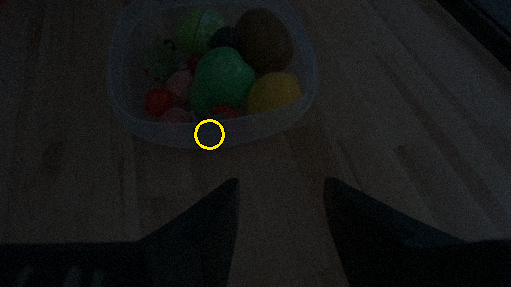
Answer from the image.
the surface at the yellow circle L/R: left
